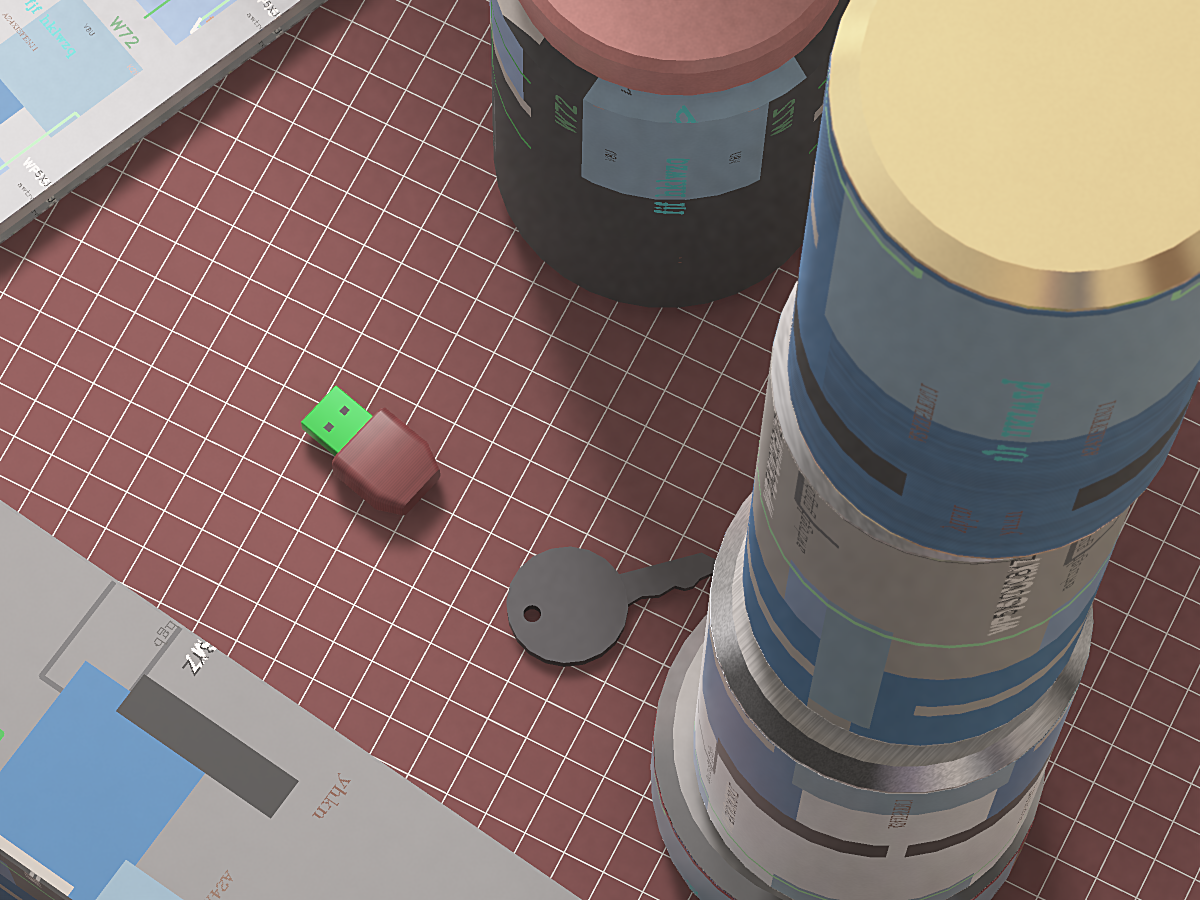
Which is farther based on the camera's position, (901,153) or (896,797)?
(896,797)

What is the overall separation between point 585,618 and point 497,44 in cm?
13.5

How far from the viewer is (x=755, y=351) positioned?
104.0cm

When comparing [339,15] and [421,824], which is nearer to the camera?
[421,824]

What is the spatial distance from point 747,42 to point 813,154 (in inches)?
2.94

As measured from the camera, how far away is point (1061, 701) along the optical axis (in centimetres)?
86.5

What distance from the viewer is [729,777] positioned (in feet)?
3.006

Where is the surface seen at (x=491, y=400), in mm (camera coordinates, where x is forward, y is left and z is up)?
(1035, 25, 11)

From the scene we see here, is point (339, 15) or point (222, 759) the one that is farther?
point (339, 15)

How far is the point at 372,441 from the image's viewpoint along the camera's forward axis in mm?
1021

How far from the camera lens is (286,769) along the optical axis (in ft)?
3.060

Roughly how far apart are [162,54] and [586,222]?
11.9 cm

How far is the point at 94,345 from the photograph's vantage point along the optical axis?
1039mm

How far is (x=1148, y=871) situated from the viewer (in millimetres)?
1001

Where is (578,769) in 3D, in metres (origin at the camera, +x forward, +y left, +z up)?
(1.007, 0.005, -0.071)

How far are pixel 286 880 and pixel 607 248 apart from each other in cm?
17.0

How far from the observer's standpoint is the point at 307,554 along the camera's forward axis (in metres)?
1.023
